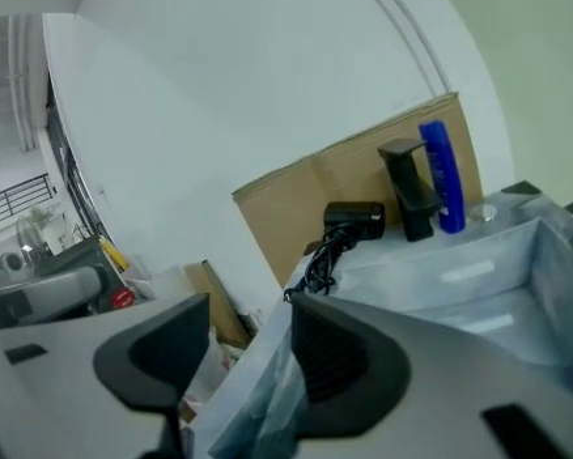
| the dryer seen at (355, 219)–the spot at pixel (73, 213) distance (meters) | 5.078 |
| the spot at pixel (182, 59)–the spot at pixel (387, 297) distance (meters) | 0.803 |
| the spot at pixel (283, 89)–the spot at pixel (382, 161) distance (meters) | 0.273 |
